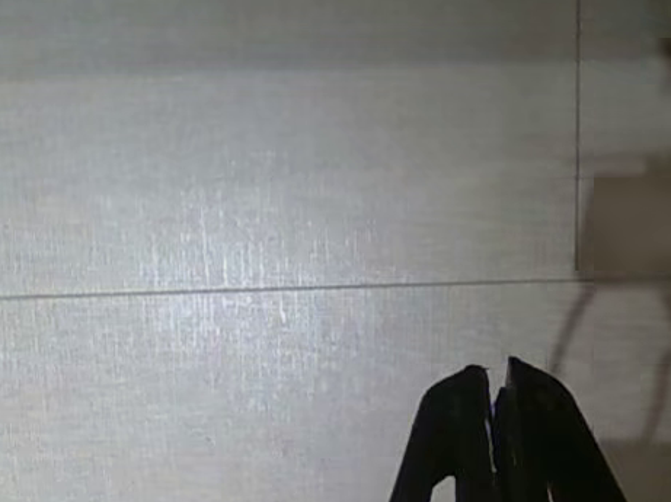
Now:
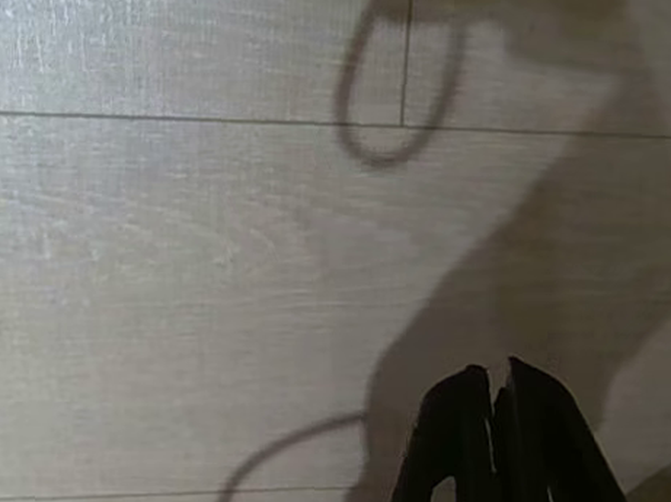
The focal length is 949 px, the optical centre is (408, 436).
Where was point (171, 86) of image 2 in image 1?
[412, 264]
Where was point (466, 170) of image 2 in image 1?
[628, 311]
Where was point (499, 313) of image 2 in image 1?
[667, 425]
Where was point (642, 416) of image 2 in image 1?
out of view
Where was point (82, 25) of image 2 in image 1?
[355, 228]
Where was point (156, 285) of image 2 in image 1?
[399, 410]
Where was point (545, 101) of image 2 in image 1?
out of view
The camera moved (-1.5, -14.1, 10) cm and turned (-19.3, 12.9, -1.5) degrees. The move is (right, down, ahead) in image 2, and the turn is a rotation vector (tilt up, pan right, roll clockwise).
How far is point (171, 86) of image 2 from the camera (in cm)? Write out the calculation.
Same point in image 1: (412, 264)
Lens distortion: small
Corrected for the turn = (412, 264) rotated by (19.3, -12.9, 1.5) degrees = (189, -117)
Parallax in y = -117 - 86 = -203 px
Pixels from centre = -117 - 436 = -553 px
Depth = (focal length * move down - pixels from centre * move ahead) / parallax = (949 * (-14.1) - (-553) * 10) / (-203) = (-13380.9 - (-5530)) / (-203) = -7850.9 / (-203) = 38.7 cm
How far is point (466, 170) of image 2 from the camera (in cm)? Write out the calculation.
Same point in image 1: (628, 311)
Lens distortion: small
Corrected for the turn = (628, 311) rotated by (19.3, -12.9, 1.5) degrees = (428, -32)
Parallax in y = -32 - 170 = -202 px
Pixels from centre = -32 - 436 = -468 px
Depth = (focal length * move down - pixels from centre * move ahead) / parallax = (949 * (-14.1) - (-468) * 10) / (-202) = (-13380.9 - (-4680)) / (-202) = -8700.9 / (-202) = 43.1 cm
